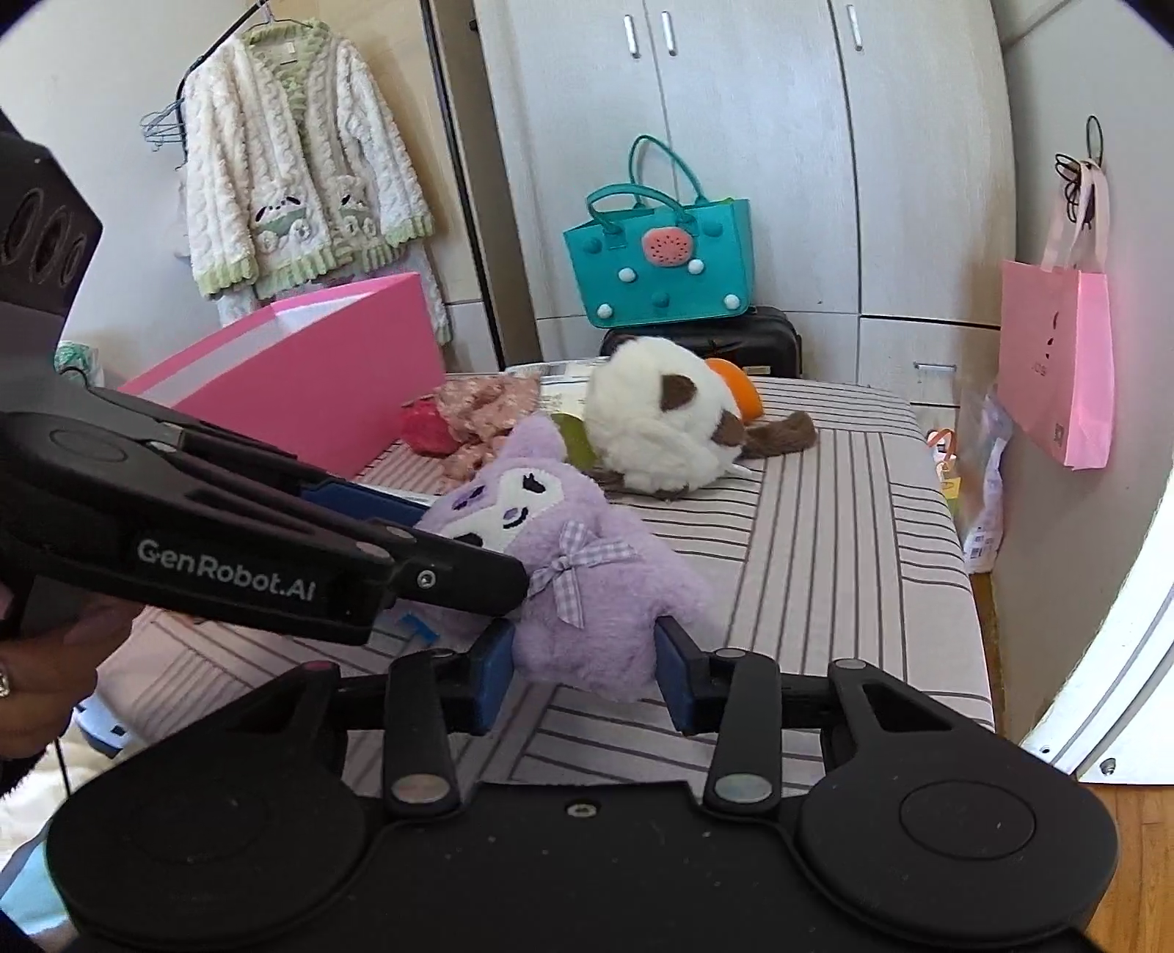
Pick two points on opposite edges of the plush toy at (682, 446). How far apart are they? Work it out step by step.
Physical span ~ 6.5 cm
Opposite edges: (657, 495), (721, 375)
Apparent span = sqrt((721 - 657)**2 + (495 - 375)**2) = 136 px
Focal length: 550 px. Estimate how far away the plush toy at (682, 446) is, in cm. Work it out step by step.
Depth = focal length * physical span / apparent span = 550 * 6.5 / 136 = 26.3 cm
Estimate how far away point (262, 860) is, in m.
0.041
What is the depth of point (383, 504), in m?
0.175
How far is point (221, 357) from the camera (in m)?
0.403
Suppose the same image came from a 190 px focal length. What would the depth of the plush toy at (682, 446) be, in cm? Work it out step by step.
Depth = focal length * physical span / apparent span = 190 * 6.5 / 136 = 9.1 cm
